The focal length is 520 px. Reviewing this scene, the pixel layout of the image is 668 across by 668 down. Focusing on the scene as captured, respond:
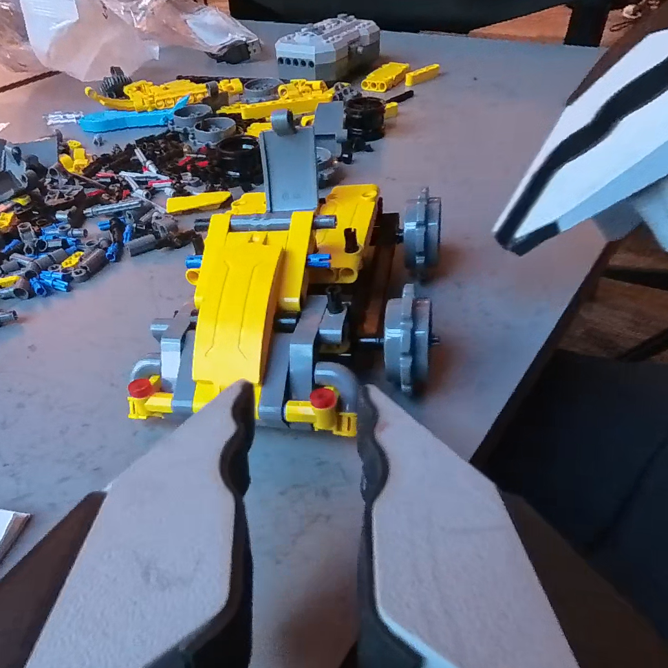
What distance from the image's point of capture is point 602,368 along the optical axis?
38.2 centimetres

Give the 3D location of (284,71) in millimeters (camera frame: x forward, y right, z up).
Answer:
(514, -47, 220)

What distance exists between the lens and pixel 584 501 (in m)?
0.304

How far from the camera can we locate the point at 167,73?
0.586 m

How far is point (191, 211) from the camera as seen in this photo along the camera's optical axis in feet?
1.104

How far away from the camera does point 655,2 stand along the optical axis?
1.834ft

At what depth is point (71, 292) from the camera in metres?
0.269

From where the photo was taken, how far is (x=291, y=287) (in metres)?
0.186

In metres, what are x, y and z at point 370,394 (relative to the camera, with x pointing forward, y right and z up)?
(0.125, 0.008, -0.016)

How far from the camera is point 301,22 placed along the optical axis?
782mm

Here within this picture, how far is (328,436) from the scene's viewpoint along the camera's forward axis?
0.187m

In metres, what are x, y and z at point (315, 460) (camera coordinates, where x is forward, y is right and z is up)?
(0.177, -0.007, -0.046)
